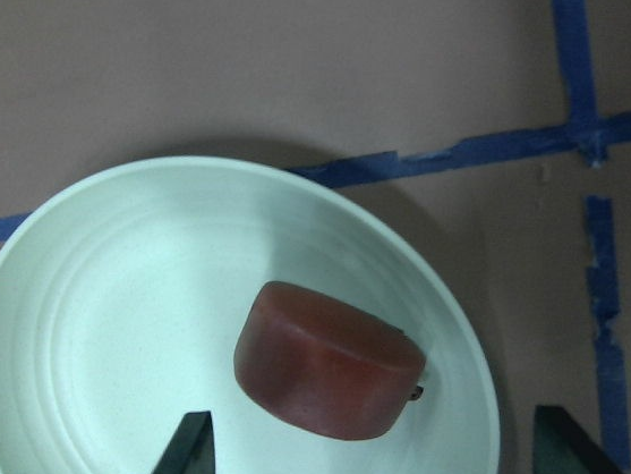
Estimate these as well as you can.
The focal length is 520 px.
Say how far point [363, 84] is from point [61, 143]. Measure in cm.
Straight line: 12cm.
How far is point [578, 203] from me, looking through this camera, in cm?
The camera is 18cm from point [578, 203].
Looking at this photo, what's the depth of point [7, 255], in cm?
Depth: 20cm.
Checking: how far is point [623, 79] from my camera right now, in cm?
I'd estimate 16cm.
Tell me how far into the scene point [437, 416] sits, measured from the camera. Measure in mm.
197mm from the camera.
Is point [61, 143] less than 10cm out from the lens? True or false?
false
